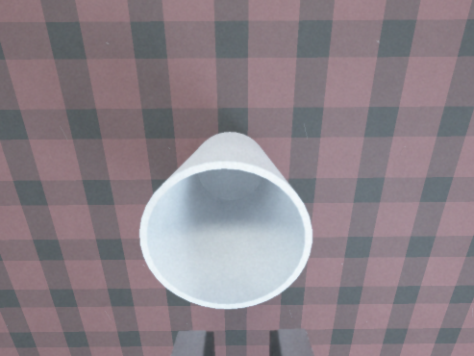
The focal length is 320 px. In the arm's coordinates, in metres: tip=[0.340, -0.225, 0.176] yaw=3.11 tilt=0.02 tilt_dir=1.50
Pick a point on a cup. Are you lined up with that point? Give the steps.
Cup: pixel (226, 227)
Going straight down, the gripper lands at: (239, 179)
Error right in the image ~ -0.009 m
Error up in the image ~ -0.020 m
Image right, in the arm's axes = (cos(yaw), sin(yaw)) = (cos(3.11), sin(3.11)) = (-1.000, 0.032)
Image up, in the arm's axes = (-sin(yaw), cos(yaw)) = (-0.032, -1.000)
Move = error right * image right + error up * image up = -0.009 * (-1.000, 0.032) + (-0.020) * (-0.032, -1.000) = (0.010, 0.020) m
Target = tip + move = (0.340, -0.225) + (0.010, 0.020) = (0.350, -0.205) m
Length of the move = sqrt(0.010**2 + 0.020**2) = 0.022 m
Lined up (within 0.02 m)? 0.022 >= 0.02, so no
